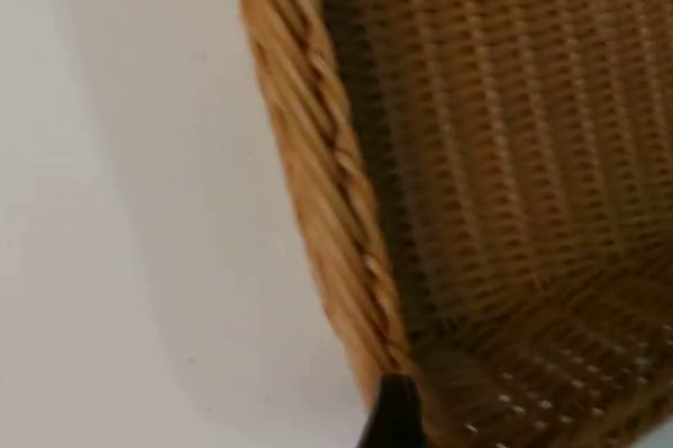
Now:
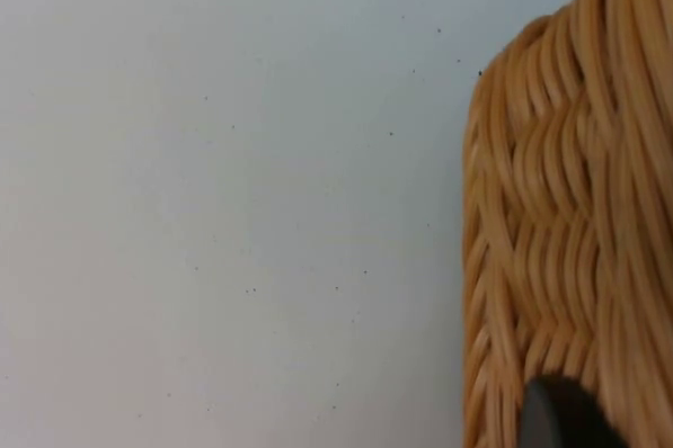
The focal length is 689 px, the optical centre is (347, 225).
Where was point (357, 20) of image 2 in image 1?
out of view
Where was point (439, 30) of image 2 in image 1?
out of view
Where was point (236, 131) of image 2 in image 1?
out of view
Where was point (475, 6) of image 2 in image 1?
out of view
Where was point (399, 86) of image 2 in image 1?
out of view
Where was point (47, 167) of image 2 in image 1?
out of view
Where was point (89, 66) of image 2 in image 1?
out of view
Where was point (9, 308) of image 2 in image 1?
out of view
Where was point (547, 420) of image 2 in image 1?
on the gripper
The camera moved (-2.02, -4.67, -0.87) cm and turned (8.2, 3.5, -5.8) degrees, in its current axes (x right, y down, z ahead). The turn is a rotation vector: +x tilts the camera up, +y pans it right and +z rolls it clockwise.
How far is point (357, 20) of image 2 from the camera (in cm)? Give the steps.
Same point in image 1: out of view, so can't triangulate
Depth by eye ≈ 26.8 cm
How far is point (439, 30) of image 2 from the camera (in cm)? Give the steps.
Same point in image 1: out of view, so can't triangulate
Depth by eye ≈ 29.0 cm
